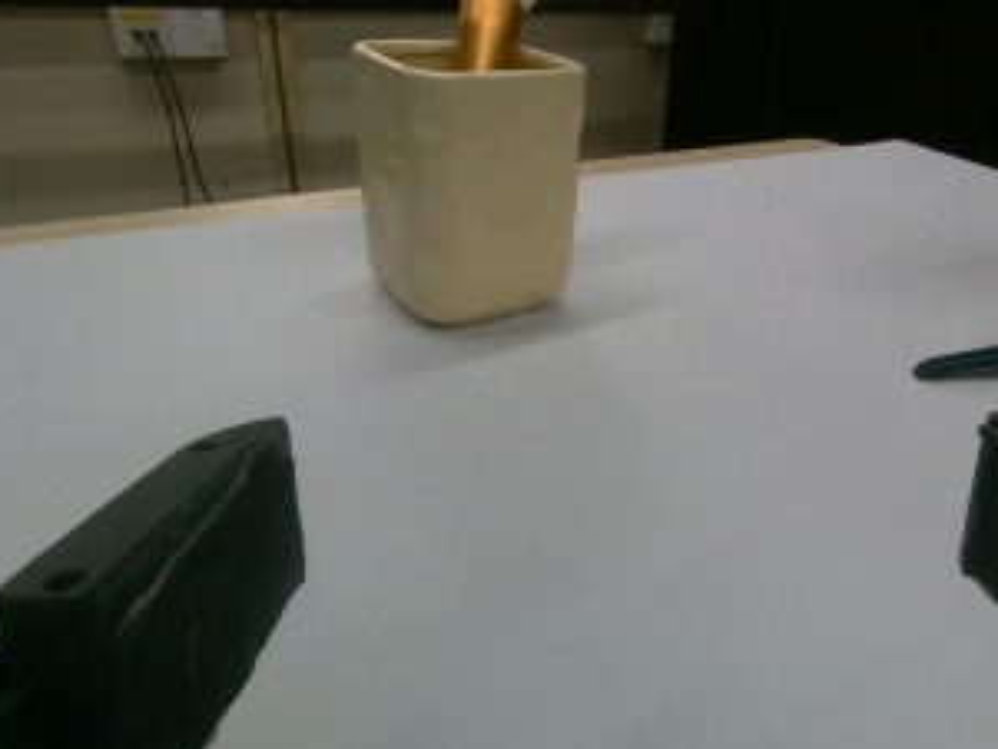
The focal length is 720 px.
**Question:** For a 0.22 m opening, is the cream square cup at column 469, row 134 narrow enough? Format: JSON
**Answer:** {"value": true}

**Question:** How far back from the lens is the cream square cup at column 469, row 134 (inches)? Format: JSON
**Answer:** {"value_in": 10.8}

